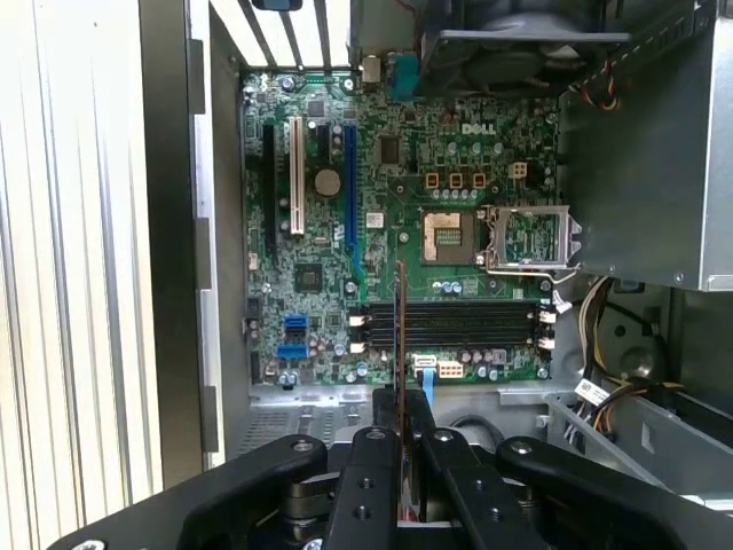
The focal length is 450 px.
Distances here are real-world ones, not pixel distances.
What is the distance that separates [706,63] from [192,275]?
0.859 feet

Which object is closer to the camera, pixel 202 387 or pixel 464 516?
pixel 464 516

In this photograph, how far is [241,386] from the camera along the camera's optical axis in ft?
1.130

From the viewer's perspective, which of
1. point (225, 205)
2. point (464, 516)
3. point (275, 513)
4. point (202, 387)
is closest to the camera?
point (464, 516)

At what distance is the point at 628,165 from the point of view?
0.280 m

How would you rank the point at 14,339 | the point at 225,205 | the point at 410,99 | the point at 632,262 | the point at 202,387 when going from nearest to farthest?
the point at 202,387, the point at 632,262, the point at 225,205, the point at 410,99, the point at 14,339

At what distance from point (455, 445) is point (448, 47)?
0.609 ft

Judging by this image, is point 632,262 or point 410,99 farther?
point 410,99

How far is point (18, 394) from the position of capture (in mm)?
373

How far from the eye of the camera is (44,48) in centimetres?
34.4

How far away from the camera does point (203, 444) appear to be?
0.686 feet

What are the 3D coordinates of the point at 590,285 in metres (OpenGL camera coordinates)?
(0.185, -0.005, -0.373)

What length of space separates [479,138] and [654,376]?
10.02 inches

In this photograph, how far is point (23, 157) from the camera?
353mm

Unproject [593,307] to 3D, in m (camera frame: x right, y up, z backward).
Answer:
(0.184, -0.022, -0.367)

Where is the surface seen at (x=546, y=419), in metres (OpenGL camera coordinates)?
(0.147, -0.115, -0.370)

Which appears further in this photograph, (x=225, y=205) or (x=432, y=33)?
(x=225, y=205)

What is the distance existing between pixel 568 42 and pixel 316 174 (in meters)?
0.193

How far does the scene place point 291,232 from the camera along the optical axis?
33.9cm

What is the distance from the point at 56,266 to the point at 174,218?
237mm

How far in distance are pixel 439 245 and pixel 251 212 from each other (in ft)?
0.489

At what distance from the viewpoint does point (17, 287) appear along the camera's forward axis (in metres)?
0.364

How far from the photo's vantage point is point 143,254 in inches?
14.28
